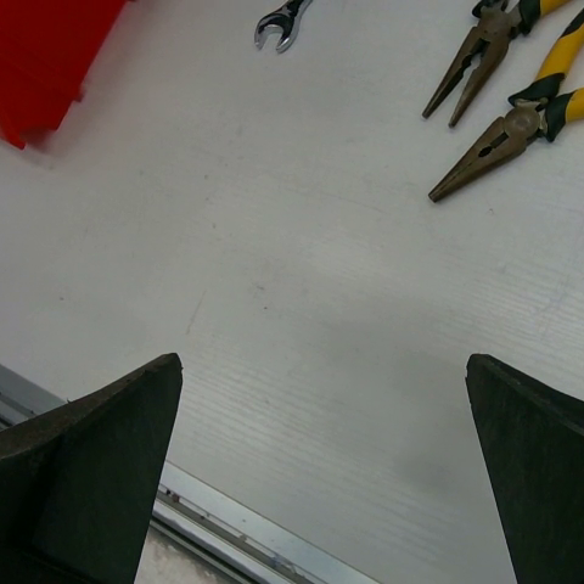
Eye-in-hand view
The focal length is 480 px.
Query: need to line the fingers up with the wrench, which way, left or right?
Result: To center on the wrench, the arm must translate left.
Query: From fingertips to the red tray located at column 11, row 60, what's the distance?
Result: The distance separating the red tray from the fingertips is 31.8 centimeters.
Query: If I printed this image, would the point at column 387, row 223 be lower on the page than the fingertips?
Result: No.
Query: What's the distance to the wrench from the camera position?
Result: The scene depth at the wrench is 31.8 centimeters.
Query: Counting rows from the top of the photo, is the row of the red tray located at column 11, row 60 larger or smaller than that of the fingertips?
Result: The row number is smaller for the red tray located at column 11, row 60.
